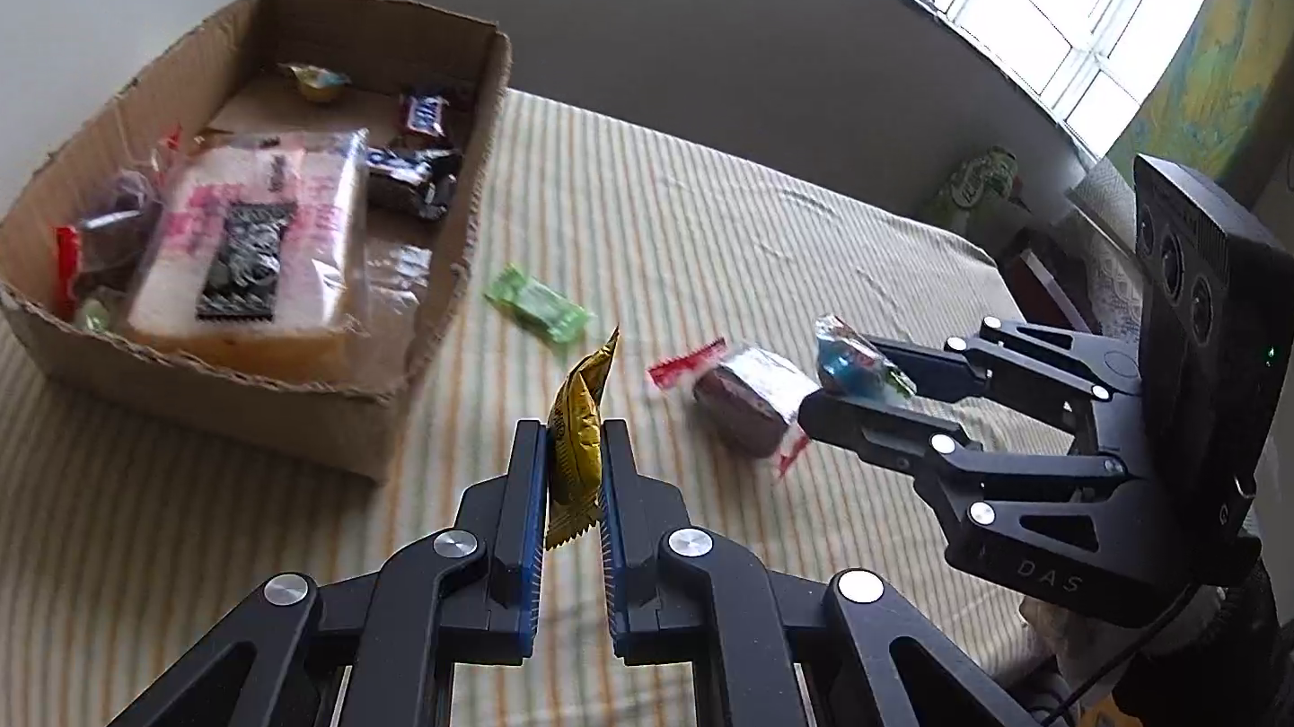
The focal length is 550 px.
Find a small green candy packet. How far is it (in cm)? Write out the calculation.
Position in the image: (519, 294)
Opposite edges: (493, 279), (580, 334)
Size in the image = √((580 − 493)² + (334 − 279)²) = 103 px
Real size ≈ 4.7 cm
Depth = focal length × real size ÷ size in the image = 550 × 4.7 ÷ 103 = 25.1 cm
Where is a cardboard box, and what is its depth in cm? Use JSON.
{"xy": [215, 76], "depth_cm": 24.7}
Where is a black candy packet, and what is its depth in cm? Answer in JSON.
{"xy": [240, 291], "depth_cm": 15.0}
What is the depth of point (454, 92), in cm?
32.1
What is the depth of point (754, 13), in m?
0.679
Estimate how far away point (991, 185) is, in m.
0.790
